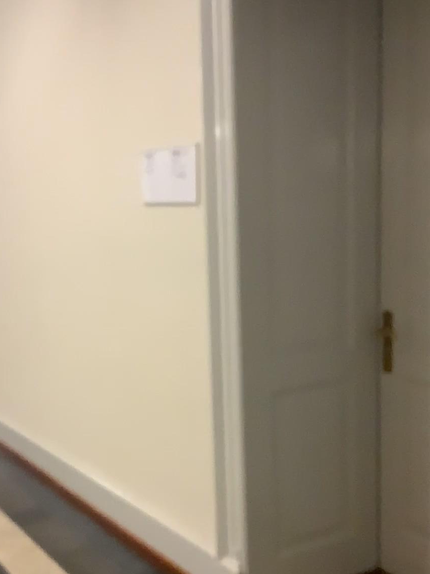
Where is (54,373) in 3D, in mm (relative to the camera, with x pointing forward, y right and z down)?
(4378, -863, 466)

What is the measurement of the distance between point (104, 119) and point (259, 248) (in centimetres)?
120

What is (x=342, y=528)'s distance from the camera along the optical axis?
3.17m

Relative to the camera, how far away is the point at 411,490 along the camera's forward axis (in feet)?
10.1

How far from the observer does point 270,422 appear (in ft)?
9.50

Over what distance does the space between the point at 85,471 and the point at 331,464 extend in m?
1.53

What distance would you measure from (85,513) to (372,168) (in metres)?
2.19

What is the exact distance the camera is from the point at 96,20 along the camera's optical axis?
11.9 feet

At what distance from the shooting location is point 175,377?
3.26m

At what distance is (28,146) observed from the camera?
448 cm

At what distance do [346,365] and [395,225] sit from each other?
1.81 feet

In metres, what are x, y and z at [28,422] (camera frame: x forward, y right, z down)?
(4.83, -1.11, 0.81)

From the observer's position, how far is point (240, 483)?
9.42 ft

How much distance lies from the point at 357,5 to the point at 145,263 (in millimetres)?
1268

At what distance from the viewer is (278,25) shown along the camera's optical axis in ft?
9.15

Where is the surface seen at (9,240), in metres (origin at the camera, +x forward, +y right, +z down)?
(4.83, -1.22, -0.27)

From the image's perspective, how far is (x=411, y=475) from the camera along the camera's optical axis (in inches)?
121

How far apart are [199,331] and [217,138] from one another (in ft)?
2.34
